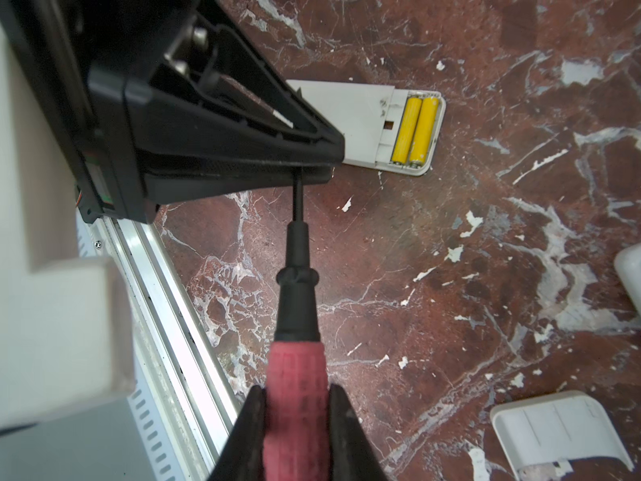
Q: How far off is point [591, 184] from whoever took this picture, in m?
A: 0.181 m
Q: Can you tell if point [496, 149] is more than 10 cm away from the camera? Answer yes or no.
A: yes
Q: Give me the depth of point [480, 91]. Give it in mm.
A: 201 mm
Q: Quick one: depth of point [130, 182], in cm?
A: 9.6 cm
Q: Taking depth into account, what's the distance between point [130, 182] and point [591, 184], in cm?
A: 24.9 cm
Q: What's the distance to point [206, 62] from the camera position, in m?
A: 0.100 m
